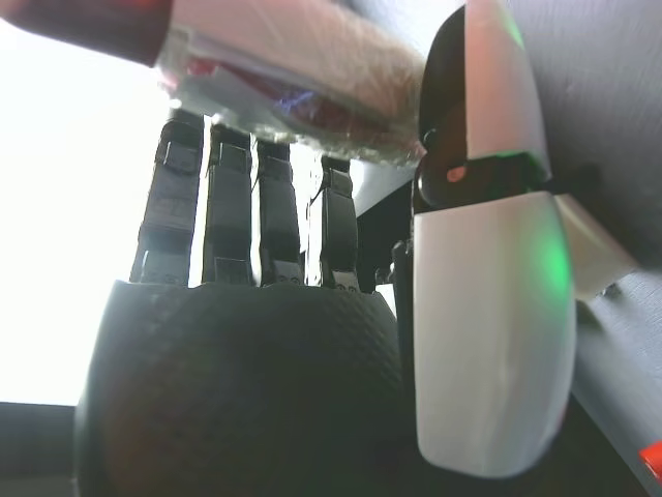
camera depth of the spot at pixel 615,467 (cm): 55
